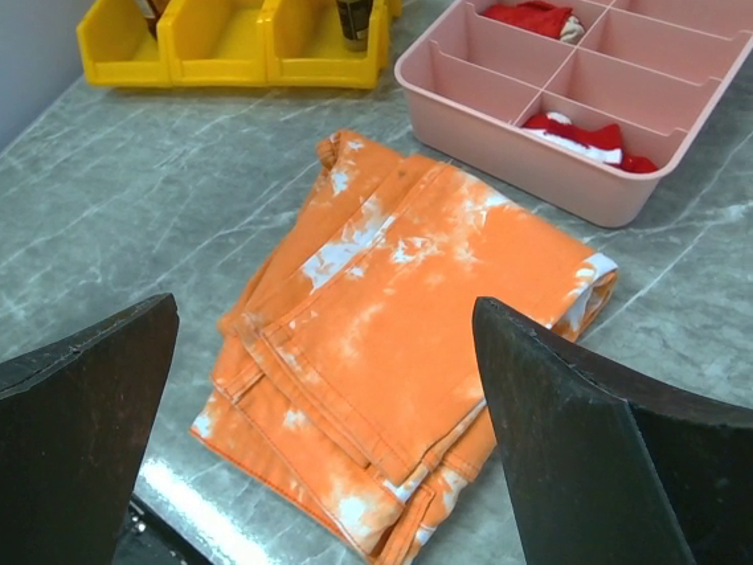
Estimate the left/right move needed to align the gripper with the orange cloth near (346, 402).
0.9cm to the right

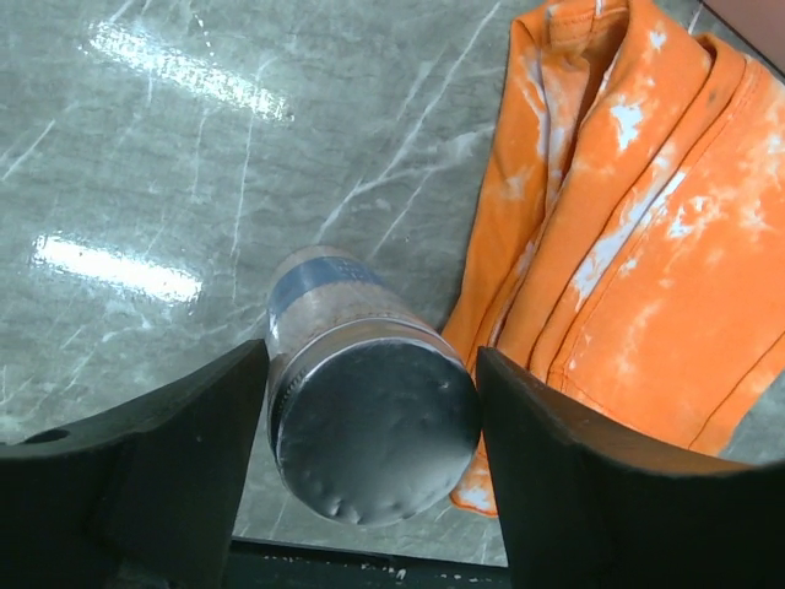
Estimate the left/right move needed to align the gripper with the silver-capped jar.
0.2cm to the right

